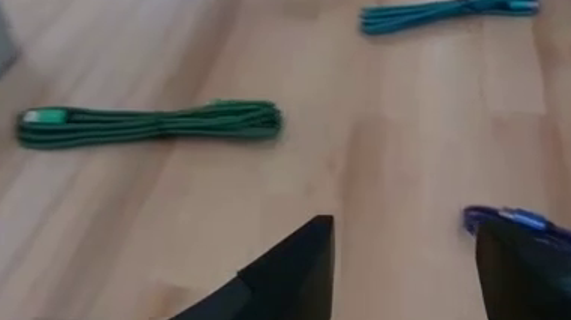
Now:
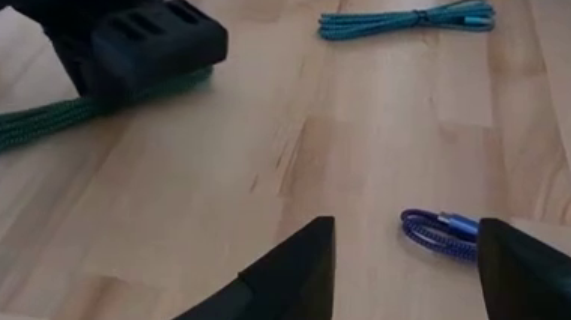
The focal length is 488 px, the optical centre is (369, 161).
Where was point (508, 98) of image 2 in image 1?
[560, 84]
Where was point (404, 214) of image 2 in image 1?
[466, 210]
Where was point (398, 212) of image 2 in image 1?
[459, 209]
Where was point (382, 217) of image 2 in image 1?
[442, 214]
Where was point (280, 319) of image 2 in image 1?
on the gripper
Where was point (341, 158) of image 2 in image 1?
[395, 156]
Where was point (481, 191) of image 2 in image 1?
[541, 183]
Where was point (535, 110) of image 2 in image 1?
out of view
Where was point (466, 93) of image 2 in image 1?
[516, 82]
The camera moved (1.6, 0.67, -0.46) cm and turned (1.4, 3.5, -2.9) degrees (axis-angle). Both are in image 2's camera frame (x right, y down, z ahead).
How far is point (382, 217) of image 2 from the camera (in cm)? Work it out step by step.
In image 1: (442, 214)
Lens distortion: small
Corrected for the turn = (442, 214) rotated by (-1.4, -3.5, 2.9) degrees = (409, 229)
Shift in x = 409 - 382 = 27 px
Pixels from centre = 409 - 369 = 40 px
Depth = (focal length * move right - pixels from centre * move ahead) / shift = (488 * 1.6 - 40 * (-0.46)) / 27 = (780.8 - (-18.4)) / 27 = 799.2 / 27 = 29.6 cm
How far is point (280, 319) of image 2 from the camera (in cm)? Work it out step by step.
In image 1: it moves with the camera, so can't triangulate
Depth by eye: about 6.3 cm
